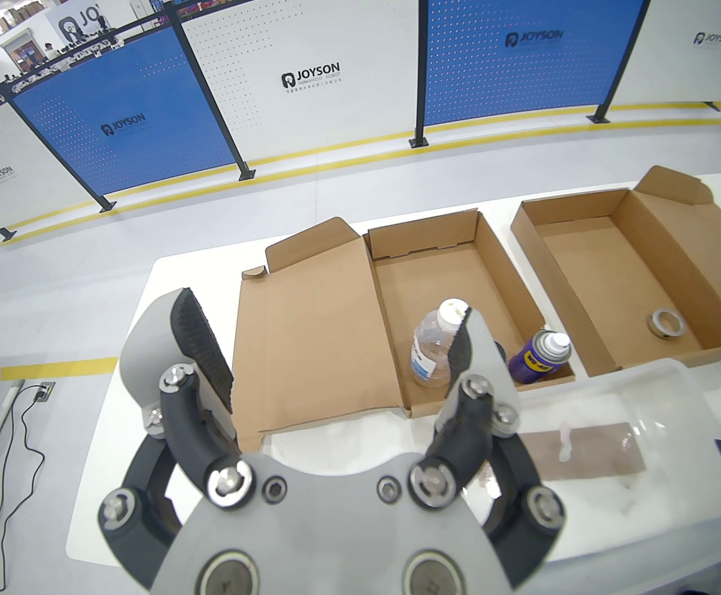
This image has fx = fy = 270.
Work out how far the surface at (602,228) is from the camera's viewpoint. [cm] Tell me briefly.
Approximately 49.6 centimetres.
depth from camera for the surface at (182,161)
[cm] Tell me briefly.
225.1 centimetres from the camera.
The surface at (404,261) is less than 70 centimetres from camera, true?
Yes
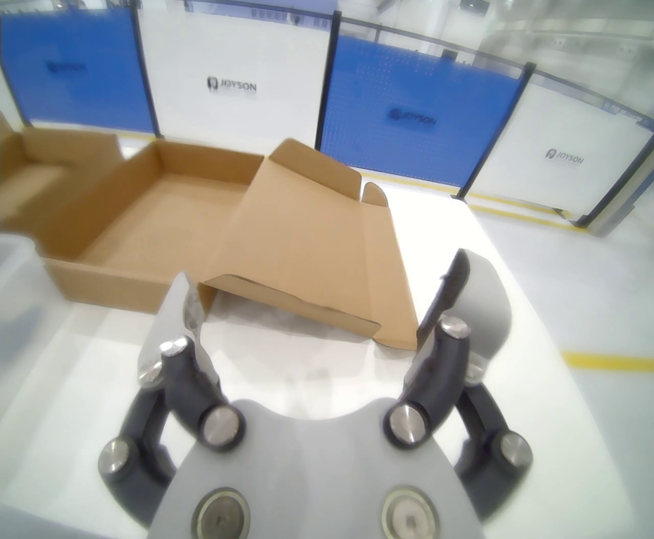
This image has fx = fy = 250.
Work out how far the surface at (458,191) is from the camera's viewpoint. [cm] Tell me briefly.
Approximately 246.7 centimetres.
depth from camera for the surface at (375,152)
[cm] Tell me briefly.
225.4 centimetres from the camera.
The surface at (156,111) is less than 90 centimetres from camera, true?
No
